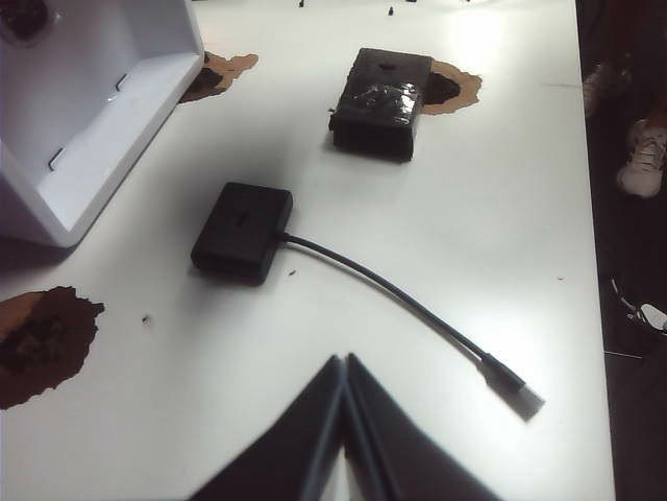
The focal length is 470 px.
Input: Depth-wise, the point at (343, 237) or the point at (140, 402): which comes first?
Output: the point at (140, 402)
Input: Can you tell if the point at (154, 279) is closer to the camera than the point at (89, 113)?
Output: yes
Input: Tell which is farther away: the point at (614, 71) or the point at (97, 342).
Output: the point at (614, 71)
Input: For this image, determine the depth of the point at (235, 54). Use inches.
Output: approximately 18.3 inches
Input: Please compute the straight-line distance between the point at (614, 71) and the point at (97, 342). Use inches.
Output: approximately 65.7 inches
